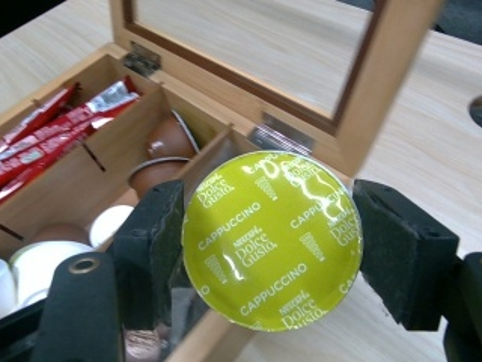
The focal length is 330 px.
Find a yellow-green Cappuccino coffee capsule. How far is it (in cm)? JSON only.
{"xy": [271, 231], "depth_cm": 8.3}
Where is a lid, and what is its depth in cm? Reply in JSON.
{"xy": [315, 56], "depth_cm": 35.1}
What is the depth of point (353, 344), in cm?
20.0
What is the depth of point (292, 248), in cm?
8.1
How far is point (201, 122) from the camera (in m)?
0.230
